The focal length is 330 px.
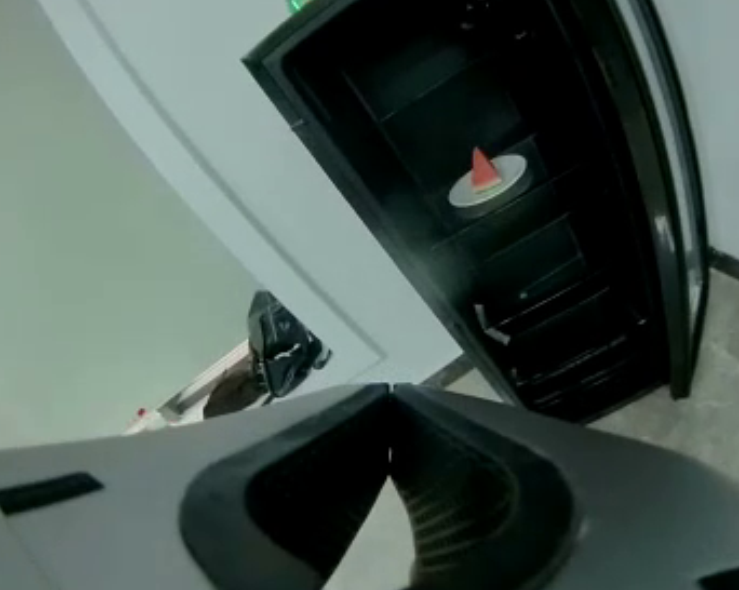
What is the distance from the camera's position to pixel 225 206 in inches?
28.88

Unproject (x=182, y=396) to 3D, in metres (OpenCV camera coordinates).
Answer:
(-0.759, 0.435, 1.271)

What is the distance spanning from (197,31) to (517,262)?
92.2 cm

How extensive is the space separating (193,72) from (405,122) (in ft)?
1.58

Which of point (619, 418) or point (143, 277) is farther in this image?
point (143, 277)

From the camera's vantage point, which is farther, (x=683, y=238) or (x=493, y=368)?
(x=493, y=368)

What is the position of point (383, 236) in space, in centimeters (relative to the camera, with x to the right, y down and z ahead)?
(1.9, -7.9, 44.2)

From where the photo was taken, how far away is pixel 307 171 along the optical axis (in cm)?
70.1

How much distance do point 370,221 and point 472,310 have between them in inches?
11.01

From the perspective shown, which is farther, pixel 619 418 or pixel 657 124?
pixel 619 418

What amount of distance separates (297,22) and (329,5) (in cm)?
4.2

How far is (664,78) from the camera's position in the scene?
0.38 metres

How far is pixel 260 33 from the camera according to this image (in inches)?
20.59

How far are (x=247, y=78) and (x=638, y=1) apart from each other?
2.580 feet

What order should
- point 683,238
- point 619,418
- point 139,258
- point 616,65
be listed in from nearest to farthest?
point 616,65
point 683,238
point 619,418
point 139,258

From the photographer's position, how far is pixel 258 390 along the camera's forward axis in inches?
41.31

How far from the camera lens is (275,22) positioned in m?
0.51

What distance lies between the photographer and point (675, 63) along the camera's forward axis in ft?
1.19

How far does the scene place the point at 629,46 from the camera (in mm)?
216

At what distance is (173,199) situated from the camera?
76.3 cm

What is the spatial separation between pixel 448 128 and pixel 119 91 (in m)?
0.76

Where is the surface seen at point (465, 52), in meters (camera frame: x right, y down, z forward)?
(0.179, -0.450, 0.489)

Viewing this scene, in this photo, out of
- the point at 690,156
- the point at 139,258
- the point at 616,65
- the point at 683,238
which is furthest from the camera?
the point at 139,258
